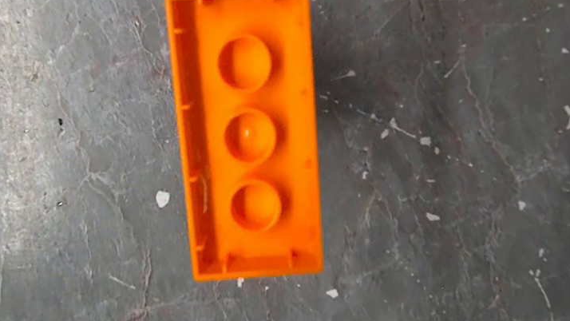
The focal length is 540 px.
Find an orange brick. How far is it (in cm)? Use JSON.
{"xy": [241, 41], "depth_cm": 12.2}
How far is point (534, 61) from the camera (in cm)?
25.2
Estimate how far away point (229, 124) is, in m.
0.12
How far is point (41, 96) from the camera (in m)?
0.25
